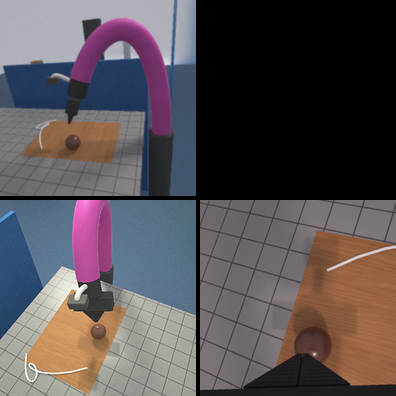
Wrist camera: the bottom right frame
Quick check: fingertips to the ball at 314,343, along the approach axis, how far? ~1.8 in.
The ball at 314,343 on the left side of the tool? No.
